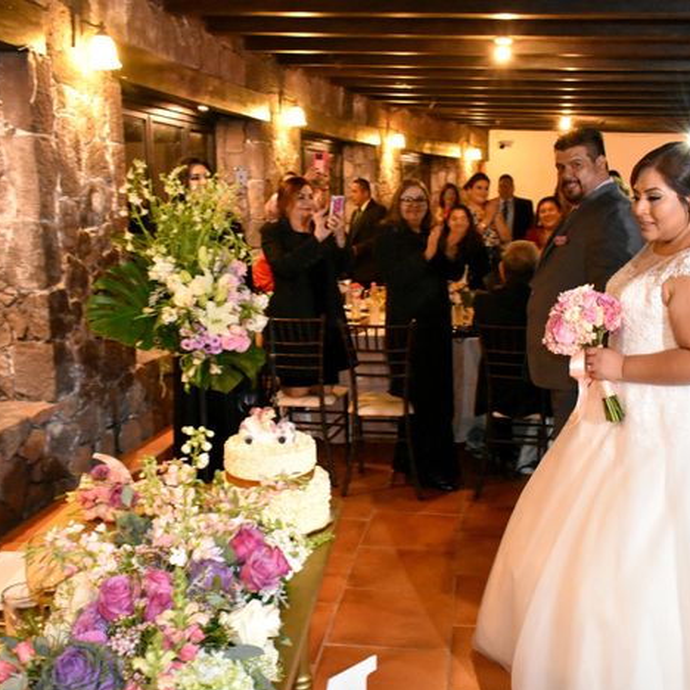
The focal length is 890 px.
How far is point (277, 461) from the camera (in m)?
2.30
